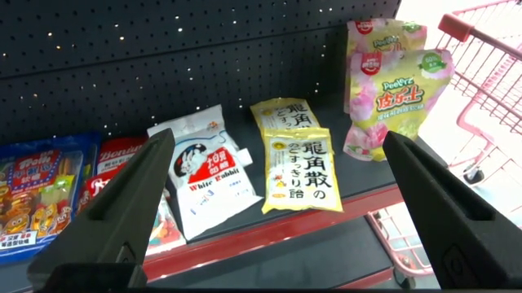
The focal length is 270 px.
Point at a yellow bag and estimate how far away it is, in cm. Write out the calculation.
Position in the image: (299, 171)
Edges: (266, 171), (334, 169)
Size in pixels = √((334 − 266)² + (171 − 169)²) = 68 px
Actual size ≈ 12.2 cm
Distance = focal length × actual size ÷ size in pixels = 270 × 12.2 ÷ 68 = 48.4 cm
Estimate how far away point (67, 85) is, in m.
0.47
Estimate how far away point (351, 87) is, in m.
0.44
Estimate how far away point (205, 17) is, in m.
0.47
